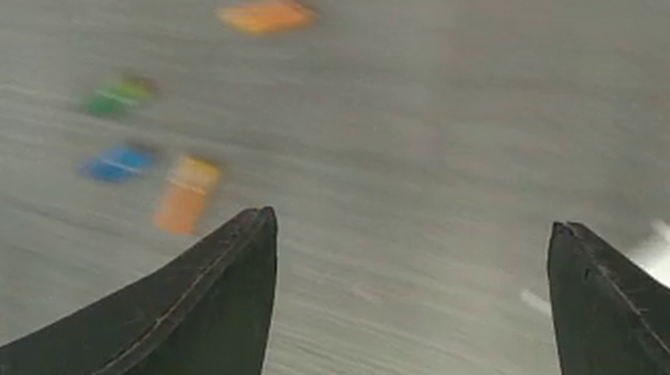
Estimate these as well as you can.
**Question:** From the tips of the fingers, how far forward along the approach axis is the orange battery at (195, 175), in cm?
**Answer:** Roughly 16.8 cm.

**Question:** Please report the left/right offset of the orange battery at (195, 175) from the gripper. Use cm.
**Answer:** 11.8 cm to the left, more or less.

